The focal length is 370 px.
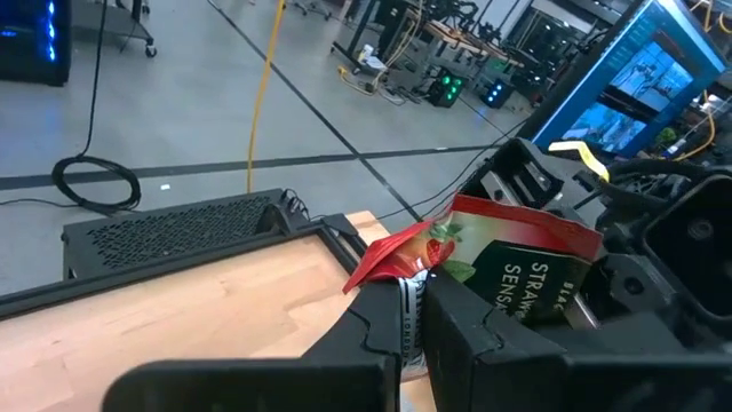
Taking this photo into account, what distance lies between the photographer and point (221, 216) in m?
1.001

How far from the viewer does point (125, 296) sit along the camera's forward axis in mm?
473

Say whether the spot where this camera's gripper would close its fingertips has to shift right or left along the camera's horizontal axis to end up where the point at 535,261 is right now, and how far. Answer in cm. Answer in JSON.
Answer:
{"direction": "right", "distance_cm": 4.2}

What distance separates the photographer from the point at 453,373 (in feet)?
0.227

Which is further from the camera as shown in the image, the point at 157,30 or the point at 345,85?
the point at 345,85

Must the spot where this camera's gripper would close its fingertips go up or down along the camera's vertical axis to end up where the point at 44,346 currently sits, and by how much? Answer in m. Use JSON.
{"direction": "down", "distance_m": 0.127}

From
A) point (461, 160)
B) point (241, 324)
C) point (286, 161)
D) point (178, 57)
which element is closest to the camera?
point (241, 324)

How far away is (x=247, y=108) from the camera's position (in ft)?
8.908

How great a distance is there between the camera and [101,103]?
2.007 meters

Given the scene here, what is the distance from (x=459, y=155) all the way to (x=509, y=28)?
2441mm

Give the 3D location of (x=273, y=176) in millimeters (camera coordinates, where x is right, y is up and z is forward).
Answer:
(-586, 205, 2288)

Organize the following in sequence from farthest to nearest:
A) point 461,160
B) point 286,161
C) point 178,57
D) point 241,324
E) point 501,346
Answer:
point 461,160 > point 178,57 > point 286,161 > point 241,324 > point 501,346

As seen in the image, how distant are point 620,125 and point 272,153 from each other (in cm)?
195.4

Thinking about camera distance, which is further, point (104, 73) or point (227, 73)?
point (227, 73)

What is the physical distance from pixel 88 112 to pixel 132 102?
275mm

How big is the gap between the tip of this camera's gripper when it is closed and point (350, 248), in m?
0.628

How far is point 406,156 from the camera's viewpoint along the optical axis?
3.454 m

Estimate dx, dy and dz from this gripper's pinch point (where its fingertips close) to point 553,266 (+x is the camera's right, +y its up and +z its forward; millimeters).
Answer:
(48, 1, 8)

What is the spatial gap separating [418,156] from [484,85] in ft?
9.412

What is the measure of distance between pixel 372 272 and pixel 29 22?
96.50 inches

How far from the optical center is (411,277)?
3.74 inches

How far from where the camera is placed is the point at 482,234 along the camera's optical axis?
0.108 m

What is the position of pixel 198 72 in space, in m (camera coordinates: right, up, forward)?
(-1.272, 1.024, 2.746)

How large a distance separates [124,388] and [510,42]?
6.095 meters

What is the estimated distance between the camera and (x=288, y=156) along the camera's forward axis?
2.537 meters

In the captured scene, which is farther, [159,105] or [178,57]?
[178,57]

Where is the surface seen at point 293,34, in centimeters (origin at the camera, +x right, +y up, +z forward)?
(-91.8, 212.5, 447.8)
